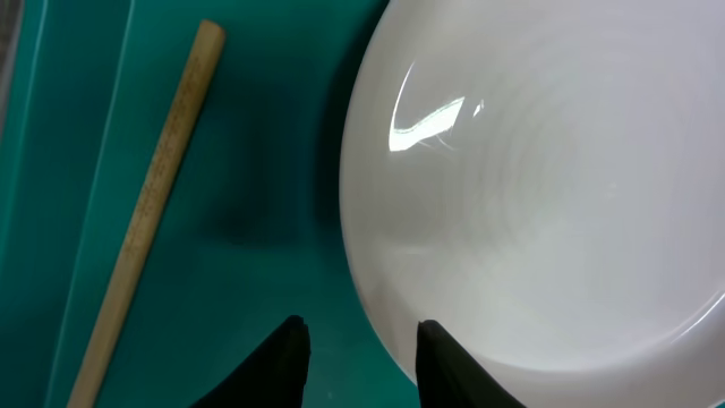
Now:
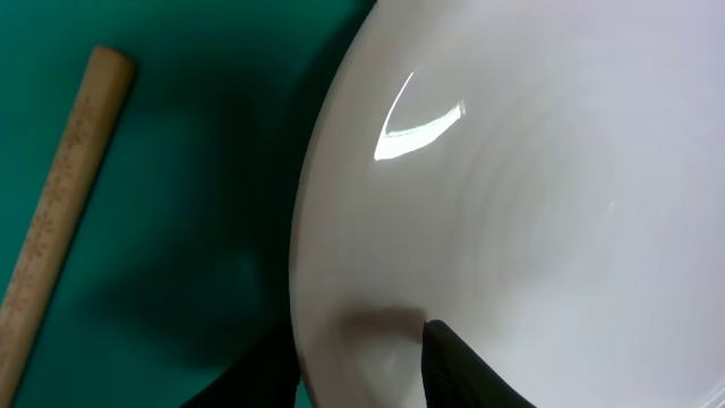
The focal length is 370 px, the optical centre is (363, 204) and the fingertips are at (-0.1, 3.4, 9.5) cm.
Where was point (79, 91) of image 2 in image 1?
[191, 52]
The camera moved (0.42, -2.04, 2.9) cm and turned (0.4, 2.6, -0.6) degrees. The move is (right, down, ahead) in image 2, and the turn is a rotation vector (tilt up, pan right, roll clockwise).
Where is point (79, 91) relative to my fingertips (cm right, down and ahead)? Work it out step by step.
In image 1: (191, 52)
Lens distortion: small
Corrected for the turn = (191, 52) rotated by (-0.4, -2.6, 0.6) degrees = (172, 50)
Parallax in x = 172 - 79 = 93 px
Pixels from centre = 172 - 363 = -191 px
Depth = (focal length · move right - pixels from centre · move ahead) / parallax = (370 · 0.42 - (-191) · 2.9) / 93 = (155.4 - (-553.9)) / 93 = 709.3 / 93 = 7.6 cm
Right of the camera = (x - centre x) · depth / focal length = (79 - 363) · 7.6 / 370 = -5.8 cm
Down from the camera = (y - centre y) · depth / focal length = (91 - 204) · 7.6 / 370 = -2.3 cm
Offset = (right, down, depth) - fingertips = (-5.8, -2.3, 7.6) - (-0.1, 3.4, 9.5) = (-5.7, -5.7, -1.9) cm
Would closing now pinch that exact spot? no
